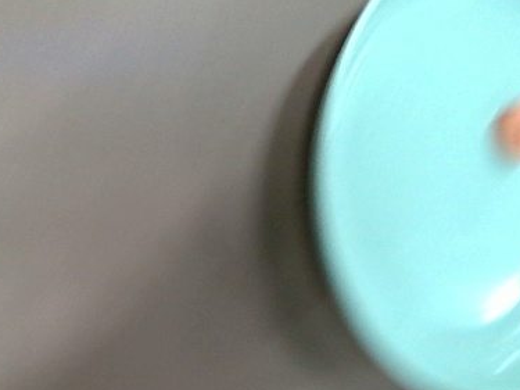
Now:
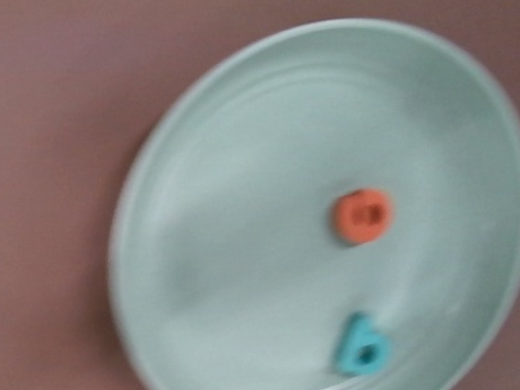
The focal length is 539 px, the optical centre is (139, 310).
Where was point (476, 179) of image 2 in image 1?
out of view
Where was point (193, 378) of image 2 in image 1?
[392, 332]
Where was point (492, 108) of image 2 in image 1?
out of view
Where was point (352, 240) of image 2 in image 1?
out of view
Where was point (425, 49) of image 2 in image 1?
out of view
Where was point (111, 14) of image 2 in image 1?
out of view
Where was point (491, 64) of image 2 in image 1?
out of view
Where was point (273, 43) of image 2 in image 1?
out of view
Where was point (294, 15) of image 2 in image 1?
out of view
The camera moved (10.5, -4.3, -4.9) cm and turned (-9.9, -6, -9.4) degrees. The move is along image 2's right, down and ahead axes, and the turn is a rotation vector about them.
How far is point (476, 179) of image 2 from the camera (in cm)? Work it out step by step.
Match in image 1: out of view, so can't triangulate
Depth by eye ~ 25.1 cm
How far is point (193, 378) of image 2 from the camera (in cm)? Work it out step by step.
Match in image 1: (392, 332)
Lens distortion: small
Corrected for the turn = (392, 332) rotated by (9.9, 6, 9.4) degrees = (465, 286)
Parallax in x = 465 - 193 = 272 px
Pixels from centre = 465 - 139 = 326 px
Depth = (focal length * move right - pixels from centre * move ahead) / parallax = (539 * 10.5 - 326 * (-4.9)) / 272 = (5659.5 - (-1597.4)) / 272 = 7256.9 / 272 = 26.7 cm
